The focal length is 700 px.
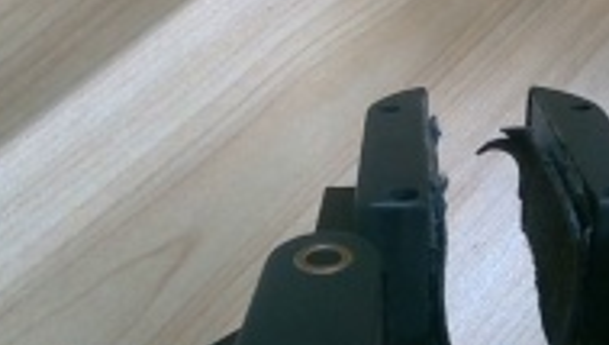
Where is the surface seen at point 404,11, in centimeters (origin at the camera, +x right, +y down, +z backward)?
(2.8, -4.5, -19.1)

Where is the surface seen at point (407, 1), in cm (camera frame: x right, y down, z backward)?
(2.9, -4.7, -19.2)

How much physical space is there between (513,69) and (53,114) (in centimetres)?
11.9

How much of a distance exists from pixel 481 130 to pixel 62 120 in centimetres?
10.4

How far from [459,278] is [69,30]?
0.370 ft

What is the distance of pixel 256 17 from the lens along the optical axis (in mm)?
184

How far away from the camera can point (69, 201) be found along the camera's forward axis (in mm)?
169

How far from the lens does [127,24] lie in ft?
0.587

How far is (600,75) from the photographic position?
0.197 metres

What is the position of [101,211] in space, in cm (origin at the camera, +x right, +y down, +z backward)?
(-4.5, 0.9, -16.9)

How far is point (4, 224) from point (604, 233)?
0.447 feet

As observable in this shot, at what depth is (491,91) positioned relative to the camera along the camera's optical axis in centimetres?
19.0

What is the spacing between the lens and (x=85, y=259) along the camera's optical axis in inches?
6.58

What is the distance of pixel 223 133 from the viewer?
17.7 cm

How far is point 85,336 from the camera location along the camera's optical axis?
164 mm

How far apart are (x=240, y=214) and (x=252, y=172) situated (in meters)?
0.011

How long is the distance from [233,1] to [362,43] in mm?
35

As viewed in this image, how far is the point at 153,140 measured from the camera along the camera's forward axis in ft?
0.572

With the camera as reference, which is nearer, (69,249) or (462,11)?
(69,249)
